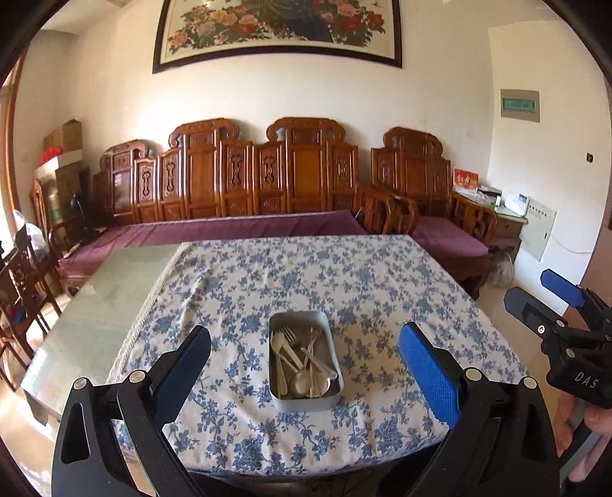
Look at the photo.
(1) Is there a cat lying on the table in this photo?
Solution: No, there isn't
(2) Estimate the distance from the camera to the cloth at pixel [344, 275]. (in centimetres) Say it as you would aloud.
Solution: Seventy-two centimetres
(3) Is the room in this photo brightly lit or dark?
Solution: Brightly lit
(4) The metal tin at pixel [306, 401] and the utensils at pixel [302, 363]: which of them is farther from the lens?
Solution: The utensils
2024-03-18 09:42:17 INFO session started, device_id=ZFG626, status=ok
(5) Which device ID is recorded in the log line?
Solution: ZFG626
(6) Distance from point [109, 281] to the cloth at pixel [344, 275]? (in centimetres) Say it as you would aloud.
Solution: Eighty-four centimetres
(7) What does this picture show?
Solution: A wide-angle view of a living room, with black gripper fingers in front of a table holding a grey tray of utensils on a blue and white floral cloth, and carved wooden seating behind.
